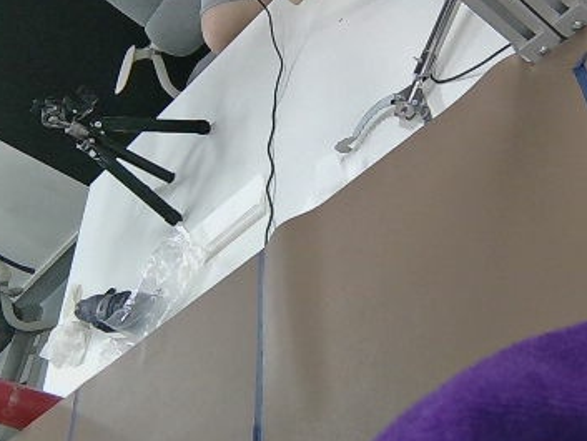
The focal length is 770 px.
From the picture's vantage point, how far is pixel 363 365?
0.64 metres

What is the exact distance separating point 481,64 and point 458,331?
382mm

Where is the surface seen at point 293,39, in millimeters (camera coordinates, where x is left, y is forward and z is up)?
(0, 1263, 301)

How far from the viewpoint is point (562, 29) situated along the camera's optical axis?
583mm

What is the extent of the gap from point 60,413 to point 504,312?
75.9cm

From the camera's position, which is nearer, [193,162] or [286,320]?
[286,320]

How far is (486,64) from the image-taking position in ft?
2.76

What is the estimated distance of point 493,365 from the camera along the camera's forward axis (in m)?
0.18

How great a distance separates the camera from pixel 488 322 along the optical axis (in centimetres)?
55.2

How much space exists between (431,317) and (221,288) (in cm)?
34.2

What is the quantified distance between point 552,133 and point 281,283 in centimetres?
33.0

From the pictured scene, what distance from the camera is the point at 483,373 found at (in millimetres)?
176

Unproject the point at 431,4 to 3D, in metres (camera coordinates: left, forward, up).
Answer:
(-0.179, 0.978, 0.282)

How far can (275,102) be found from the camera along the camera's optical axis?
3.982 feet

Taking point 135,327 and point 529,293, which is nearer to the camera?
point 529,293

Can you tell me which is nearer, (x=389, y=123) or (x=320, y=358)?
(x=320, y=358)

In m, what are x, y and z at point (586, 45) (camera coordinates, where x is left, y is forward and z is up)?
(-0.227, 0.577, 0.136)

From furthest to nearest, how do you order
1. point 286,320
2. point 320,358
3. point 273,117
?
point 273,117 > point 286,320 > point 320,358

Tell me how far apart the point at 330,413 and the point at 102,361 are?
2.378 feet

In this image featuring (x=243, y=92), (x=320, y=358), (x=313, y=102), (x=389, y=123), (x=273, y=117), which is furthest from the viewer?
(x=243, y=92)

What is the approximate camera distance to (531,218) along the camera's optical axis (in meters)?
0.56

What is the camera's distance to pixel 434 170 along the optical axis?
2.193ft

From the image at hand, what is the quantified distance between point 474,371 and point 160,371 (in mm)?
781
